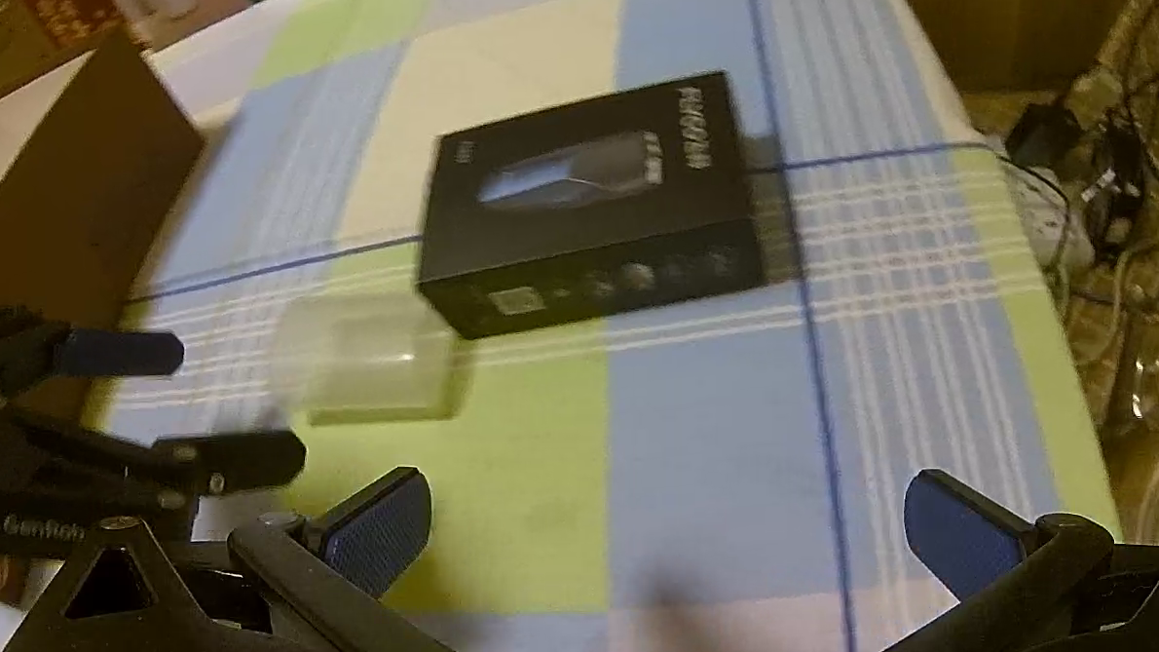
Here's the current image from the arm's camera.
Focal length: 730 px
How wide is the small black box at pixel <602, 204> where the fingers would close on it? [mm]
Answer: Roughly 85 millimeters.
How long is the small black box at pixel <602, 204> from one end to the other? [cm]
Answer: Approximately 12.3 centimeters.
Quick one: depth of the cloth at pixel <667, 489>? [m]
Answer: 0.237 meters or so.
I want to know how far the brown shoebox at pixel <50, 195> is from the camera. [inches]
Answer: Roughly 11.7 inches from the viewpoint.
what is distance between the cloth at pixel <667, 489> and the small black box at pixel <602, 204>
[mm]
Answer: The distance is about 101 millimeters.
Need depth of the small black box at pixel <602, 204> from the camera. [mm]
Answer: Somewhere near 255 millimeters.
